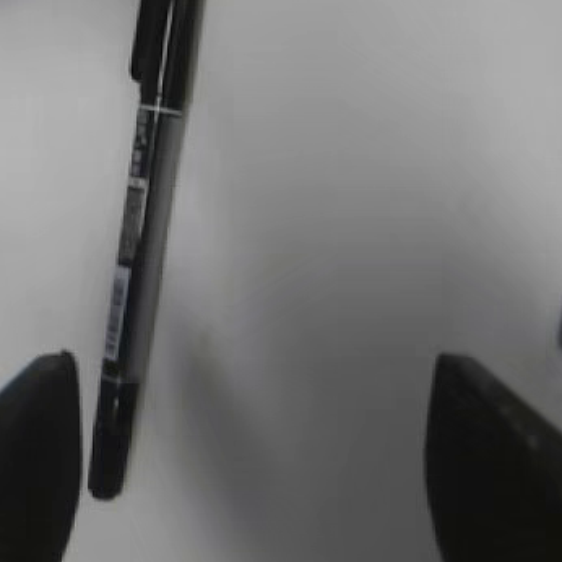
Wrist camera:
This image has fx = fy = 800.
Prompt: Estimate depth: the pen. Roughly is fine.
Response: 182mm.

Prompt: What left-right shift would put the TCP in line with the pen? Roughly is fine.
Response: 23mm left.

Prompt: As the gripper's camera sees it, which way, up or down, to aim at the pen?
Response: Up.

